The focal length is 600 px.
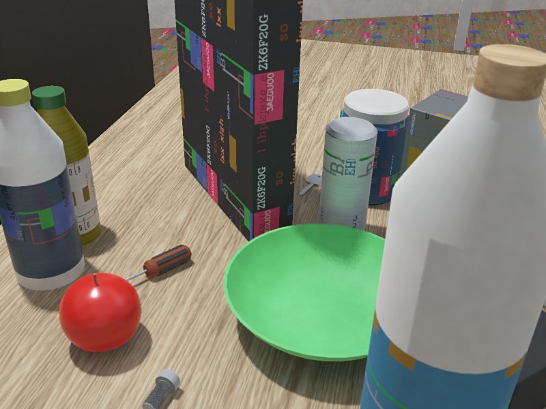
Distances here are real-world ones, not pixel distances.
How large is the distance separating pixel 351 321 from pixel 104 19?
874 millimetres

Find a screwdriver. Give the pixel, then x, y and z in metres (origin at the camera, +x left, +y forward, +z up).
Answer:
[164,262], at (0.110, 0.613, -0.058)

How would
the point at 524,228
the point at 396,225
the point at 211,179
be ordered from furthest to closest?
the point at 211,179, the point at 396,225, the point at 524,228

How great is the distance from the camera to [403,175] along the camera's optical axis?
0.318 metres

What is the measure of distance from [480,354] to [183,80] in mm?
532

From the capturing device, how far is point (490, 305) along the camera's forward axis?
29.0cm

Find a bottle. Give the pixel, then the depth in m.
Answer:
(35, 195), 0.542 m

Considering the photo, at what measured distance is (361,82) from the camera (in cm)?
109.3

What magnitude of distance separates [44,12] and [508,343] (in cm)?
92.4

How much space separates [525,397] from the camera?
45.3 centimetres

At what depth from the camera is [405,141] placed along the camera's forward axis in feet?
1.923

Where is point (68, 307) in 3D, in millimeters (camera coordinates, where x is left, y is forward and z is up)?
(169, 500, -85)

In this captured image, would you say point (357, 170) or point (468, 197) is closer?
point (468, 197)

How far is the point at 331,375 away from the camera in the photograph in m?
0.513

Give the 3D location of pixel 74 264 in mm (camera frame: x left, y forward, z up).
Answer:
(198, 605, -60)

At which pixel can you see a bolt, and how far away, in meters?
(162, 388), 0.479 meters

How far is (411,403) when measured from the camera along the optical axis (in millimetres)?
340

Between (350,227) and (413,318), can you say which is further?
(350,227)

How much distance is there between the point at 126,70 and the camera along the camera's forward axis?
1304mm

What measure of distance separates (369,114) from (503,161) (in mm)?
415

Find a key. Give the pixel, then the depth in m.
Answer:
[312, 183], 0.779 m
